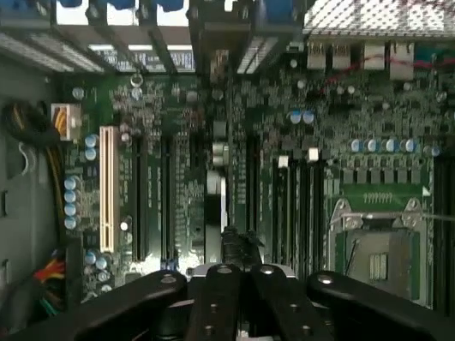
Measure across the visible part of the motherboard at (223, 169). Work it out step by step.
Real size ≈ 27.3 cm
Edge pixels: (65, 166), (433, 174)
Size in pixels = sqrt((433 - 65)^2 + (174 - 166)^2) = 368 px
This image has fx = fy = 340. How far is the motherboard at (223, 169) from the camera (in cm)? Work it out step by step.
Distance from the camera = focal length * real size / size in pixels = 340 * 27.3 / 368 = 25.2 cm
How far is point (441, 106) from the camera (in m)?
0.256
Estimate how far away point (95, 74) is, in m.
0.242
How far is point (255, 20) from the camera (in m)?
0.139
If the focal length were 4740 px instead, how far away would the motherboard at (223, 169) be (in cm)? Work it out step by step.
Distance from the camera = focal length * real size / size in pixels = 4740 * 27.3 / 368 = 351.6 cm
